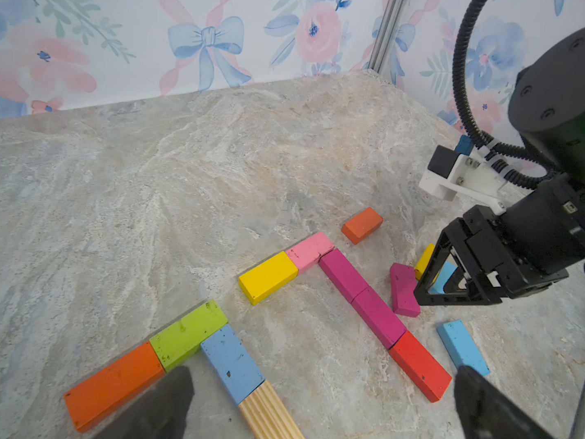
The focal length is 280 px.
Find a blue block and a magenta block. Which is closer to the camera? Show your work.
Blue block: at (235, 366), depth ≈ 24.3 cm
Magenta block: at (402, 273), depth ≈ 35.3 cm
Compare the depths: 24.3 < 35.3
Closer: blue block
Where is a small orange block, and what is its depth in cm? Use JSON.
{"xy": [367, 221], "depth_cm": 39.5}
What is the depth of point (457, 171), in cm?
26.1
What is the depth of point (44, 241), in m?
0.287
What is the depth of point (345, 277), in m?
0.327
